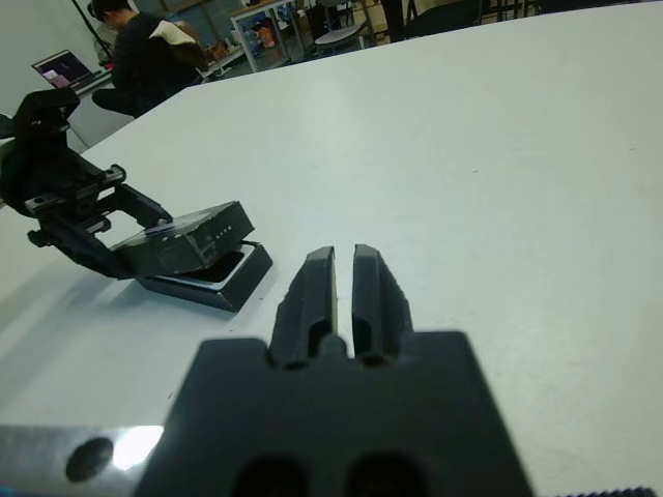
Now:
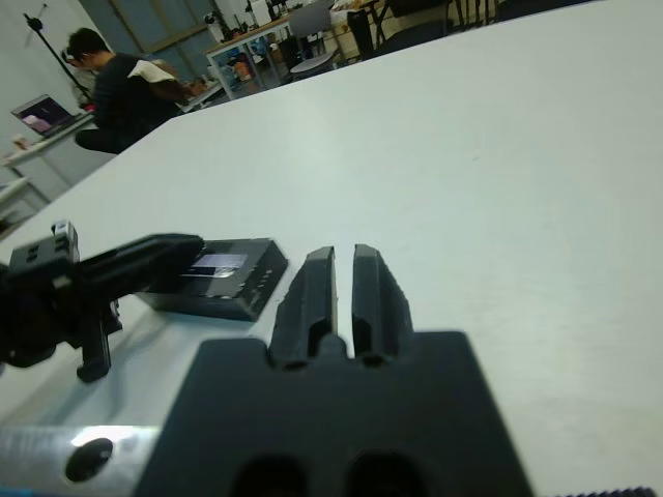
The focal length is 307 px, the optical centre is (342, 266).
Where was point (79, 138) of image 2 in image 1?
[97, 97]
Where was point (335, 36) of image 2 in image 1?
[364, 8]
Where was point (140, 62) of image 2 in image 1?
[162, 23]
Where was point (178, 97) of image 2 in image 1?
[198, 62]
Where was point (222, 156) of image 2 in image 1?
[236, 133]
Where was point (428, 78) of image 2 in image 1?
[452, 69]
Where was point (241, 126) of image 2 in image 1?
[258, 103]
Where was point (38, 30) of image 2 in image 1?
out of view
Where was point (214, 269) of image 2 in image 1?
moved
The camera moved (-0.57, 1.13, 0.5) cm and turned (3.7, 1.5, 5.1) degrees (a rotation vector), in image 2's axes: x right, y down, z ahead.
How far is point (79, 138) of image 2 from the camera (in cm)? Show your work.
Match in image 1: (97, 97)
Lens distortion: small
Without the rotation = (97, 97) rotated by (-3.7, -1.5, -5.1) degrees = (78, 141)
Disparity in y = 141 - 138 = 3 px, too small to triangulate
Depth by eye ≈ 221.0 cm
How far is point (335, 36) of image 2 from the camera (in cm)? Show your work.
Match in image 1: (364, 8)
Lens distortion: small
Without the rotation = (364, 8) rotated by (-3.7, -1.5, -5.1) degrees = (334, 40)
Disparity in y = 40 - 36 = 4 px, too small to triangulate
Depth by eye ≈ 245.4 cm
